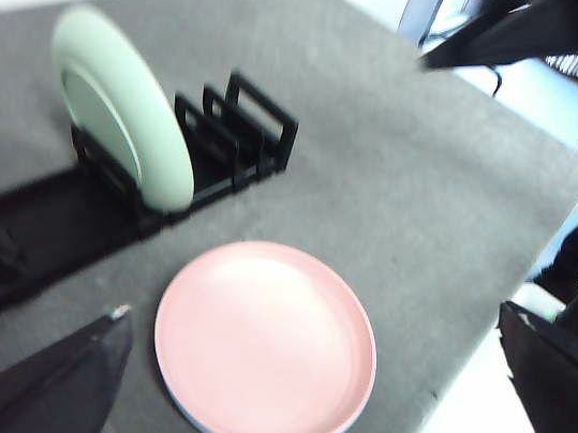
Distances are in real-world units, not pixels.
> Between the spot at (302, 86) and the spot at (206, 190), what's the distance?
32.6 cm.
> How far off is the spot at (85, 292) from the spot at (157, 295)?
6.4 cm.
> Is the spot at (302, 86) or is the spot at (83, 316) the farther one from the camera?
The spot at (302, 86).
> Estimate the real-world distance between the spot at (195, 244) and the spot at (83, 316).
13.2 cm.
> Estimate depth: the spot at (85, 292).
47.1 cm.
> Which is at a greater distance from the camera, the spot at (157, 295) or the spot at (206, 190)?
The spot at (206, 190).
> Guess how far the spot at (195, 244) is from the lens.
53.8 cm.
